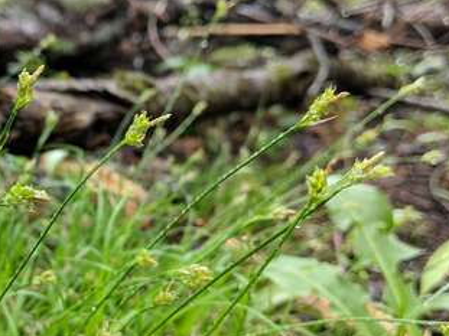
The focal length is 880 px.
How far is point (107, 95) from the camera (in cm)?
66.5
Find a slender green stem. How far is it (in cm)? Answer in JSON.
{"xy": [32, 253], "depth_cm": 28.6}
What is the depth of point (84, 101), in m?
0.657
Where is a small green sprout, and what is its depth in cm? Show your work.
Pixel: (142, 129)
Opposite edges: (124, 143), (169, 114)
Apparent span = sqrt((169 - 124)**2 + (143 - 114)**2) = 54 px
Physical span ~ 1.7 cm
Depth = focal length * physical span / apparent span = 880 * 1.7 / 54 = 27.7 cm
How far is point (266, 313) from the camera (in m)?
0.478
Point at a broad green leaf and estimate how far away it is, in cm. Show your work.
Pixel: (324, 289)
Opposite edges: (273, 261), (386, 332)
Apparent span = sqrt((386 - 273)**2 + (332 - 261)**2) = 133 px
Physical span ~ 6.9 cm
Depth = focal length * physical span / apparent span = 880 * 6.9 / 133 = 45.7 cm
